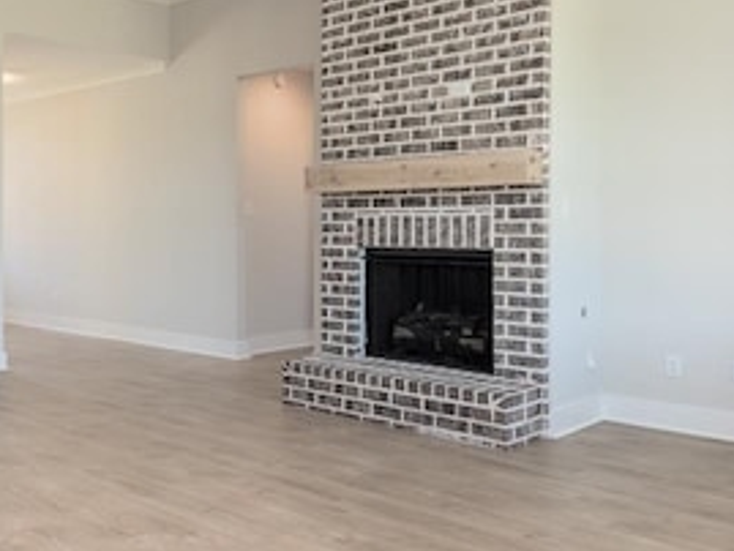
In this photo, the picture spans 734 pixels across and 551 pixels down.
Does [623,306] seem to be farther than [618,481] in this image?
Yes

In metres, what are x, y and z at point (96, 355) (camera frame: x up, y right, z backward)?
(-0.69, -2.31, -7.09)

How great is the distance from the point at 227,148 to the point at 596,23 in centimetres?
309

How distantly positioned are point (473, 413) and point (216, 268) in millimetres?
3315

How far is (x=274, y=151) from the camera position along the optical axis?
25.2 feet

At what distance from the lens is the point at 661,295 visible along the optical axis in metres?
5.23

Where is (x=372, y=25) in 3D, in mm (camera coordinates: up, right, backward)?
(1523, 2, -5436)

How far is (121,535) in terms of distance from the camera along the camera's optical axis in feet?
9.76

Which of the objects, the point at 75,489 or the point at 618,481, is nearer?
the point at 75,489

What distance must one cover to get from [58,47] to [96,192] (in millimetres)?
1837

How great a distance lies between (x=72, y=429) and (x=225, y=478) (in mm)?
1227

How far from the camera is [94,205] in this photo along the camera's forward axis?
27.3 ft

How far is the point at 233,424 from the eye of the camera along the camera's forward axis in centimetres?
483

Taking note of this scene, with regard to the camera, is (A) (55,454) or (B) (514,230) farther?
(B) (514,230)

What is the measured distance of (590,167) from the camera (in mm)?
5260

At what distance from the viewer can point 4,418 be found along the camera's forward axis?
15.3 feet

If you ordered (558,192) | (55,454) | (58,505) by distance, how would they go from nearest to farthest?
(58,505)
(55,454)
(558,192)

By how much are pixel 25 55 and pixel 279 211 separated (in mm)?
2649

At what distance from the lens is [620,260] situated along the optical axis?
5.34 meters

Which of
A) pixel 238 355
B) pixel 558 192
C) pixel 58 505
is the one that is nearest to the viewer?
pixel 58 505

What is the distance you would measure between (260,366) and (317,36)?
258cm

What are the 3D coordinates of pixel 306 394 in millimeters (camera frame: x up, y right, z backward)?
(-721, -381, -5284)

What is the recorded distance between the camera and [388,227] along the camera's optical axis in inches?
212
